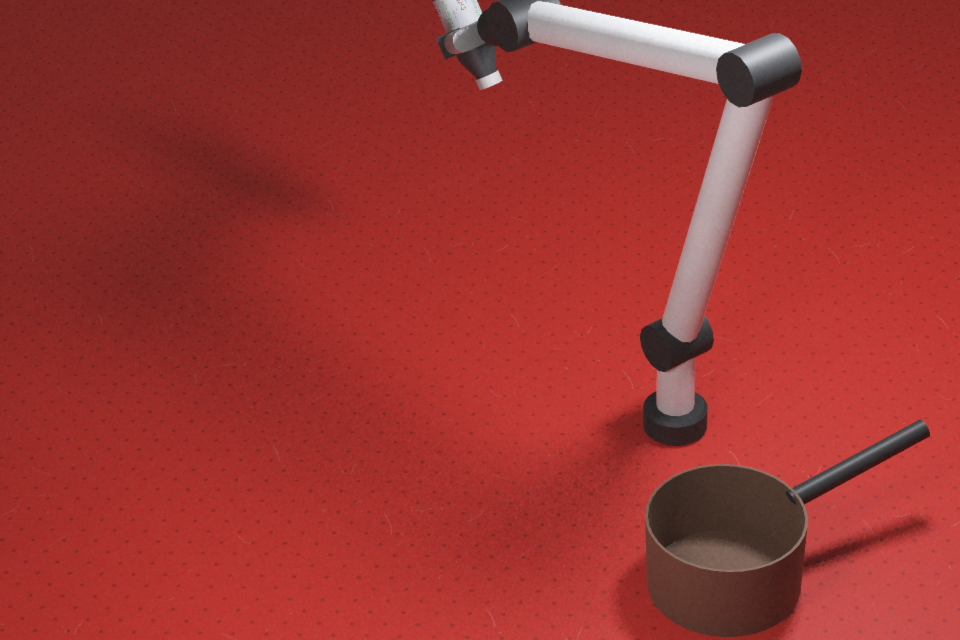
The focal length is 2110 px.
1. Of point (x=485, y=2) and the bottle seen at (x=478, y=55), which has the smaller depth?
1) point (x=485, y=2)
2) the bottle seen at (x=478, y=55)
2)
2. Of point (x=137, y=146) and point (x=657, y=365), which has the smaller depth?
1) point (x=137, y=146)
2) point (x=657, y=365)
2)
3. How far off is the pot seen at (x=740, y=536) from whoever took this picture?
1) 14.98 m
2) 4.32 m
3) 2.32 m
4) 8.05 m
3)
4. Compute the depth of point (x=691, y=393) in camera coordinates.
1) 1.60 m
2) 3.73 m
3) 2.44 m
3)
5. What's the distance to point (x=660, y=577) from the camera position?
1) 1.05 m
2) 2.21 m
2)
